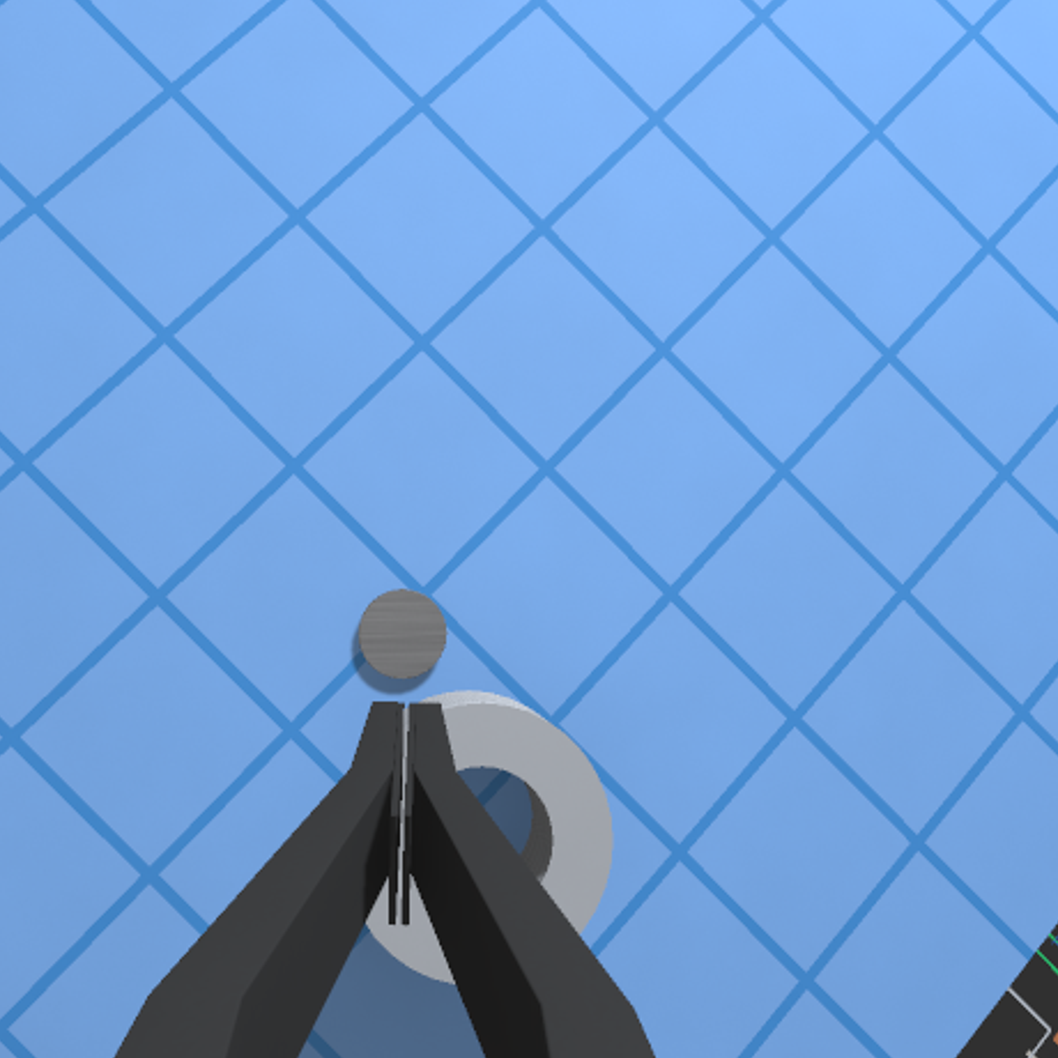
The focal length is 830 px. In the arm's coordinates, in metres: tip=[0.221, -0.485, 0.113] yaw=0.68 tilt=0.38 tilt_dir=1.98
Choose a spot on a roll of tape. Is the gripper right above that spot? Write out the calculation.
Roll of tape: pixel (555, 826)
Going straight down, the gripper lands at: (384, 697)
Gap right in the picture: about 0.037 m
Gap up in the picture: about -0.024 m
Picture right, in the arm's axes = (cos(yaw), sin(yaw)) = (cos(0.68), sin(0.68)) = (0.778, 0.629)
Picture up, in the arm's axes = (-sin(yaw), cos(yaw)) = (-0.629, 0.778)
Move = gap right * picture right + gap up * picture up = 0.037 * (0.778, 0.629) + (-0.024) * (-0.629, 0.778) = (0.044, 0.005) m
Target = tip + move = (0.221, -0.485) + (0.044, 0.005) = (0.265, -0.480) m
Length of the move = sqrt(0.044^2 + 0.005^2) = 0.044 m
Lined up (within 0.02 m)? 0.044 >= 0.02, so no
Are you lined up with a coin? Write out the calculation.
Coin: pixel (403, 633)
Going straight down, the gripper lands at: (384, 697)
Gap right in the picture: about 0.004 m
Gap up in the picture: about 0.016 m
Picture right, in the arm's axes = (cos(yaw), sin(yaw)) = (cos(0.68), sin(0.68)) = (0.778, 0.629)
Picture up, in the arm's axes = (-sin(yaw), cos(yaw)) = (-0.629, 0.778)
Move = gap right * picture right + gap up * picture up = 0.004 * (0.778, 0.629) + 0.016 * (-0.629, 0.778) = (-0.007, 0.015) m
Target = tip + move = (0.221, -0.485) + (-0.007, 0.015) = (0.214, -0.470) m
Length of the move = sqrt((-0.007)^2 + 0.015^2) = 0.017 m
Lined up (within 0.02 m)? 0.017 < 0.02, so yes
